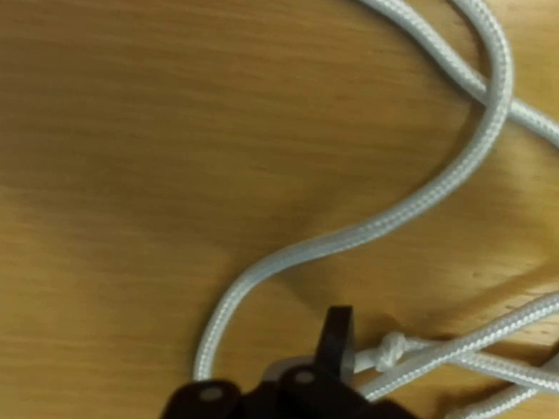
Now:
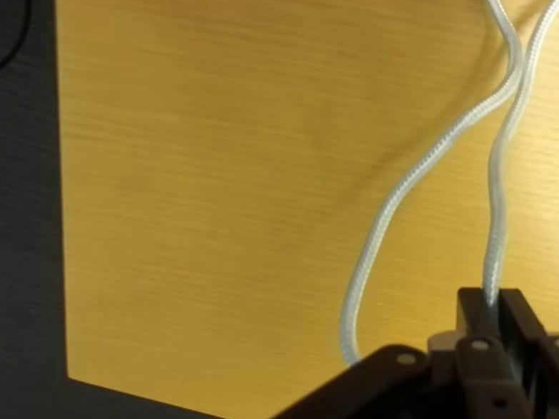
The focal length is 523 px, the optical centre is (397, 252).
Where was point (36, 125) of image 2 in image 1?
out of view
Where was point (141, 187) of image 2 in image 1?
out of view
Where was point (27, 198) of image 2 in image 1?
out of view
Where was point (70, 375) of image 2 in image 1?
out of view
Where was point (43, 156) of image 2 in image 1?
out of view
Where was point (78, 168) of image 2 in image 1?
out of view
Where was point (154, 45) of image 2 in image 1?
out of view
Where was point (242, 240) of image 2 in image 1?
out of view
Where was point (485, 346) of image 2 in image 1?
on the gripper
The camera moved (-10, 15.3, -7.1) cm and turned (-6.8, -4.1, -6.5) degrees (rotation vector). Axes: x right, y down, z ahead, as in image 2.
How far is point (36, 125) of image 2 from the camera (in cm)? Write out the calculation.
Match in image 1: out of view, so can't triangulate
Estimated depth ≈ 111.7 cm
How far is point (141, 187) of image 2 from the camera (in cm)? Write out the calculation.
Match in image 1: out of view, so can't triangulate
Estimated depth ≈ 33.3 cm
